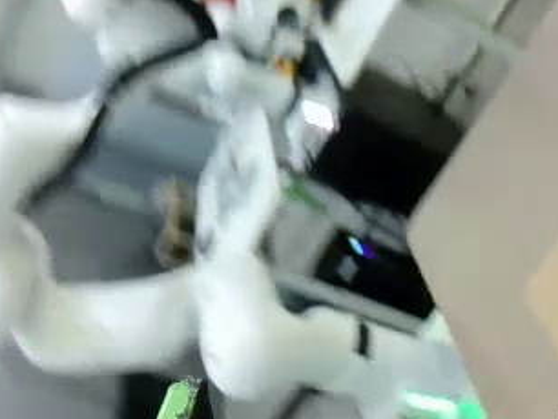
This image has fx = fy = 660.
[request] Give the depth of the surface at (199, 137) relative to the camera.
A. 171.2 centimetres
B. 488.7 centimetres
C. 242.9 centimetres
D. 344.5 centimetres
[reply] B
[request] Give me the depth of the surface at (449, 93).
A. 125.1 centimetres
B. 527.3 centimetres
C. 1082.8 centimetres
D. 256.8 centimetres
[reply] D
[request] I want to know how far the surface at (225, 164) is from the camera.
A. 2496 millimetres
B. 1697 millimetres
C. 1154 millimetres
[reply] A
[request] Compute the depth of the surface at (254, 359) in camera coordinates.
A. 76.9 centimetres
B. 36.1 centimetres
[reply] A
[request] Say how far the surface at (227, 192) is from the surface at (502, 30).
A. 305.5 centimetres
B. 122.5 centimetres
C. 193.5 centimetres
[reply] B
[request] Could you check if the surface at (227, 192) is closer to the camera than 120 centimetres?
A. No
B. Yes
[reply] A
